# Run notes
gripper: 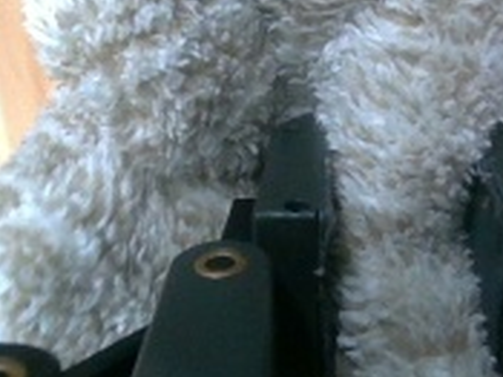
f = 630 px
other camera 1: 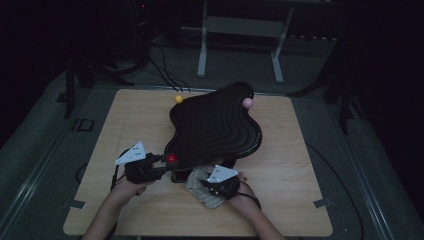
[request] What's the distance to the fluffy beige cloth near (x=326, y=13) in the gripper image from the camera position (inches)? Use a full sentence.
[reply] The picture puts the fluffy beige cloth near (x=326, y=13) in the gripper image at a depth of 3.6 inches.
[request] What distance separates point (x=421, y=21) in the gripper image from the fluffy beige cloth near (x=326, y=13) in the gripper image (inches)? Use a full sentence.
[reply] Between point (x=421, y=21) in the gripper image and the fluffy beige cloth near (x=326, y=13) in the gripper image, the distance is 0.6 inches.
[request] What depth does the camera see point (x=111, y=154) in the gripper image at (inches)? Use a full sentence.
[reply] The camera depth at point (x=111, y=154) in the gripper image is 3.7 inches.
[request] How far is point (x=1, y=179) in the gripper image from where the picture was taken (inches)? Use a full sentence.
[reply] Point (x=1, y=179) in the gripper image is at a depth of 3.7 inches.
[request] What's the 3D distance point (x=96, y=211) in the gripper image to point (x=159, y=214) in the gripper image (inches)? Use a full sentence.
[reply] The real-world distance between point (x=96, y=211) in the gripper image and point (x=159, y=214) in the gripper image is approximately 0.4 inches.
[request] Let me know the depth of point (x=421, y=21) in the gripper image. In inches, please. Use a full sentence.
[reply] Point (x=421, y=21) in the gripper image has a depth from the camera of 3.5 inches.
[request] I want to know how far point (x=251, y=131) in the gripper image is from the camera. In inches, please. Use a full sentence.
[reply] Point (x=251, y=131) in the gripper image lies at roughly 3.9 inches from the camera.
